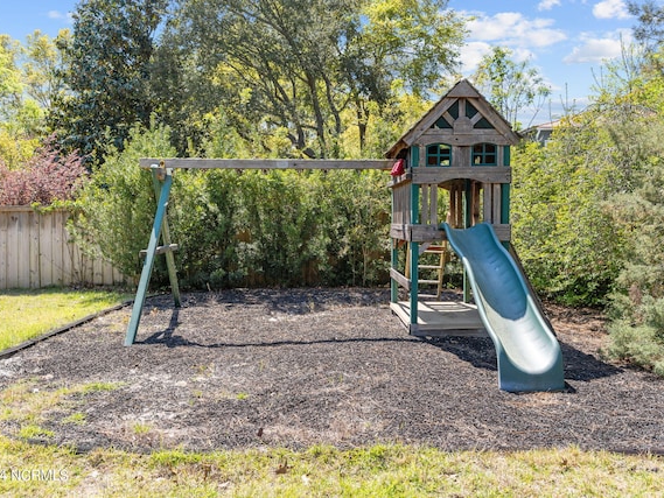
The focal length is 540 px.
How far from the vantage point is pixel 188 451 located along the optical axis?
2.88 m

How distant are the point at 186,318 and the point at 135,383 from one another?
8.14 feet

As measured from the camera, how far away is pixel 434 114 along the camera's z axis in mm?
5505

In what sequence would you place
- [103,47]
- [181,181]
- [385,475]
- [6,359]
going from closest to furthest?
[385,475], [6,359], [181,181], [103,47]

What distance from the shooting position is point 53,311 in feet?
23.4

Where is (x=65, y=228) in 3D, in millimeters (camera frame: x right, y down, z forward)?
(-4649, -367, 9421)

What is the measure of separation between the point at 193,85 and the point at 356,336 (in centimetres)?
1039

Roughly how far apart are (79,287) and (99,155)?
571cm

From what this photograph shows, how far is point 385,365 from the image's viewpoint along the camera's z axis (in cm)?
444

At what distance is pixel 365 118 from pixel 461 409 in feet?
42.2

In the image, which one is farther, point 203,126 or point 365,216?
point 203,126

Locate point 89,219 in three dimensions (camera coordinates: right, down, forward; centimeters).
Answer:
(-404, -49, 897)

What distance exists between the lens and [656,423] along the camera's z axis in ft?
10.6

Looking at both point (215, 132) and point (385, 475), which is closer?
point (385, 475)

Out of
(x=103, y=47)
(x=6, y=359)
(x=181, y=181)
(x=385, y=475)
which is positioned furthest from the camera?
(x=103, y=47)

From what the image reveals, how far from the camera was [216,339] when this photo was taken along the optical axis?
5.54 m

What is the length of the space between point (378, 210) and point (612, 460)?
21.2 ft

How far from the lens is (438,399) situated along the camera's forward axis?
361cm

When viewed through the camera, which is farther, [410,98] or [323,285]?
[410,98]

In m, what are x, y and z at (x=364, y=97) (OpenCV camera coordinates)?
(0.96, -4.45, 15.71)

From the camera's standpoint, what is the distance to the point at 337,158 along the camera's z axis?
984 cm

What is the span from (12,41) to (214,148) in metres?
28.6

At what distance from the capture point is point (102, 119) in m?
14.2
